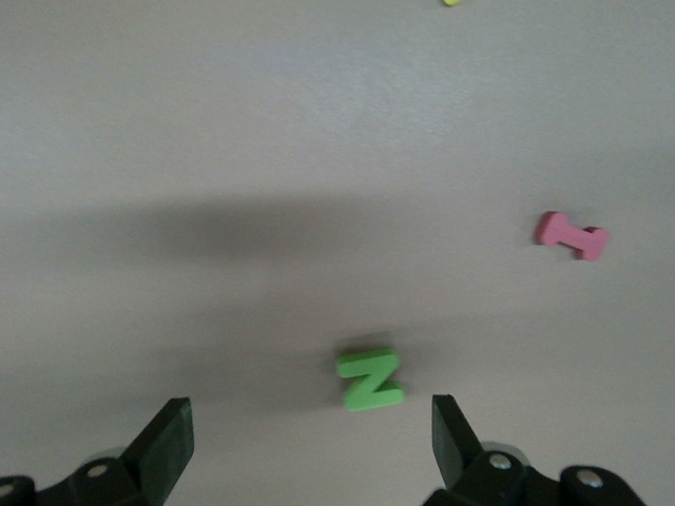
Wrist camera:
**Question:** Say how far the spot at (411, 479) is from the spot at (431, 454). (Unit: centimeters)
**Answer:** 1.9 cm.

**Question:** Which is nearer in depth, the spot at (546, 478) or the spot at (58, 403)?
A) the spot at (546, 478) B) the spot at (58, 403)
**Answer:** A

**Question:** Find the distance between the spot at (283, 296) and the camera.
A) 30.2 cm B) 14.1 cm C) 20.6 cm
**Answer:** C

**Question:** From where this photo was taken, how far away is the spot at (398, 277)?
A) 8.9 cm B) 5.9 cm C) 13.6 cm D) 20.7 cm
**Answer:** D

